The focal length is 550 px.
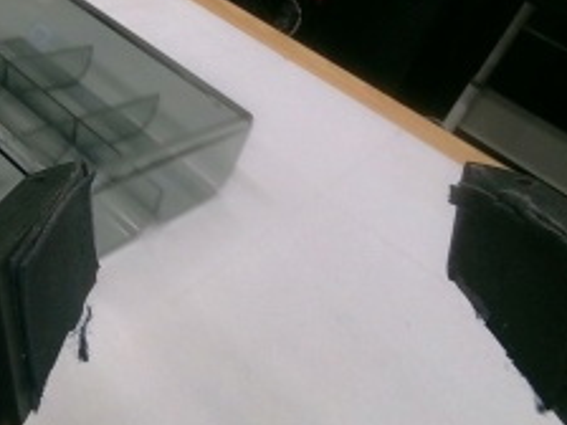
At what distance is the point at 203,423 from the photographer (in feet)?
0.648

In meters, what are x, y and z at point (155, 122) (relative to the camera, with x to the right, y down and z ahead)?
(-0.075, -0.052, 0.312)

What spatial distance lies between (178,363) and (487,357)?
0.156 meters

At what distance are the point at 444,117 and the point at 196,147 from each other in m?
1.571

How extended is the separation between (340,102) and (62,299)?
39.4 cm

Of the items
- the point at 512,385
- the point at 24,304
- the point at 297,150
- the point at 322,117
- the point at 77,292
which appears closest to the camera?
the point at 24,304

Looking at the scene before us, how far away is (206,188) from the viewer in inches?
11.07

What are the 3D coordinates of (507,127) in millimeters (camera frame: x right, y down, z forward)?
(638, -247, 1636)

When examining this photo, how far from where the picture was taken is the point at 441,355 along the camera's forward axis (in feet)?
0.890

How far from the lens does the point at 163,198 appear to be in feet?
0.815

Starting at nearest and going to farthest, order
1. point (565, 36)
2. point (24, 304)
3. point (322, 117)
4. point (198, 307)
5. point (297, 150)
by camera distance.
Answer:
point (24, 304) → point (198, 307) → point (297, 150) → point (322, 117) → point (565, 36)

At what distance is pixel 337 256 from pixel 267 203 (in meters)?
0.049

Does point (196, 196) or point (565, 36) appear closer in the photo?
point (196, 196)

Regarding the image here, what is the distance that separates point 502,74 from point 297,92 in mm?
1327

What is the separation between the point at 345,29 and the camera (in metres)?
1.936

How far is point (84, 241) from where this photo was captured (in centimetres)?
9.3

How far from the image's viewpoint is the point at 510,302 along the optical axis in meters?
0.090

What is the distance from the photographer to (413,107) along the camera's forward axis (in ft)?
5.763

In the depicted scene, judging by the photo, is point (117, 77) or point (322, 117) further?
point (322, 117)

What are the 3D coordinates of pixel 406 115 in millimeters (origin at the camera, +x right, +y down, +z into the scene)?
(115, -93, 530)

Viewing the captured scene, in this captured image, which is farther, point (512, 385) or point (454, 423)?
point (512, 385)

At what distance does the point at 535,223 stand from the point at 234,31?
44.6cm

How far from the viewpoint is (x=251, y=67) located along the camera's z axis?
44.5 centimetres
